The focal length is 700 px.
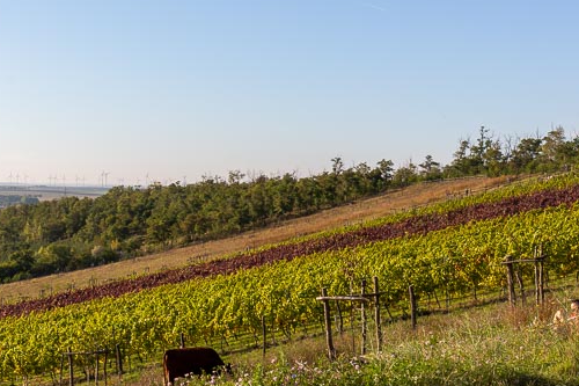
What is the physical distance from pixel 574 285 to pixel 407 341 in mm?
15639

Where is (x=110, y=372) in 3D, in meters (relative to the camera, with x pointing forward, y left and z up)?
(26.58, 6.85, -6.84)

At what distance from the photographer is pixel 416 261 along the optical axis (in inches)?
1142

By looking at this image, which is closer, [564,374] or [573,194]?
[564,374]

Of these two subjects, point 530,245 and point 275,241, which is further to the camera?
point 275,241

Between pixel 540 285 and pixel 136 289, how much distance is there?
29.5 meters

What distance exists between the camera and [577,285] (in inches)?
995

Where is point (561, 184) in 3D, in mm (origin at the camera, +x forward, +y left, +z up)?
(55514, -19874, 742)

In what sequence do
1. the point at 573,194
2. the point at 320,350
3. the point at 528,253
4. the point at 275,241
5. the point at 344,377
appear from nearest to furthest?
1. the point at 344,377
2. the point at 320,350
3. the point at 528,253
4. the point at 573,194
5. the point at 275,241

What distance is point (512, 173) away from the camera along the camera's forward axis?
261 ft

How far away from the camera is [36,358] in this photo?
26.3 meters

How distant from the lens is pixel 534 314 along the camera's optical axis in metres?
13.8

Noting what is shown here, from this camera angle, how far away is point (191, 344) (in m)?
27.5

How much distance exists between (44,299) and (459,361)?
42.7 meters

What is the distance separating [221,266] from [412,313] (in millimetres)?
28186

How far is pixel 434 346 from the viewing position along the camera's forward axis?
10.6 meters

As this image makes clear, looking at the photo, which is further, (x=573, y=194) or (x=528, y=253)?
(x=573, y=194)

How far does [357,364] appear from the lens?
924 cm

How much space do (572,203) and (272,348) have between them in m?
25.8

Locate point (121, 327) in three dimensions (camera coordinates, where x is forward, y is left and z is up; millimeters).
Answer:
(26856, 6538, -5195)

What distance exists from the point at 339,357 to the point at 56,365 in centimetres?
1942

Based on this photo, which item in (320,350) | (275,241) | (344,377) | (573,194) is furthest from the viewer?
(275,241)

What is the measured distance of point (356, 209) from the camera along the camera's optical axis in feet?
246
